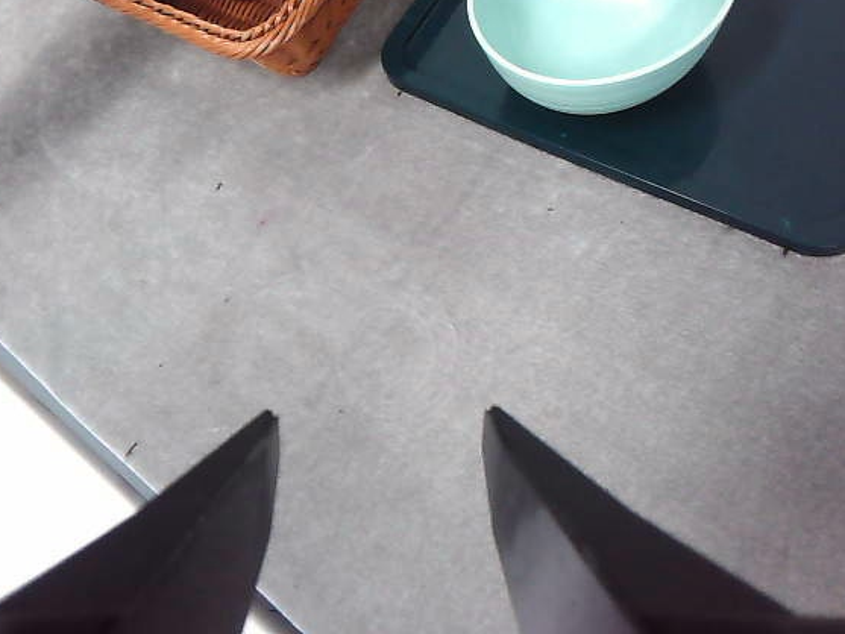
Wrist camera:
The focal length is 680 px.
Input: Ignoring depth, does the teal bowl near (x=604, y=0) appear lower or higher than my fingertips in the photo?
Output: higher
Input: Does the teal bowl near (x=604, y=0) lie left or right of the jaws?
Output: right
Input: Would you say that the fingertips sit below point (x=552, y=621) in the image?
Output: no
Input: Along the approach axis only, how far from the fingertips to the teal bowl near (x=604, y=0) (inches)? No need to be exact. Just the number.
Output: 11
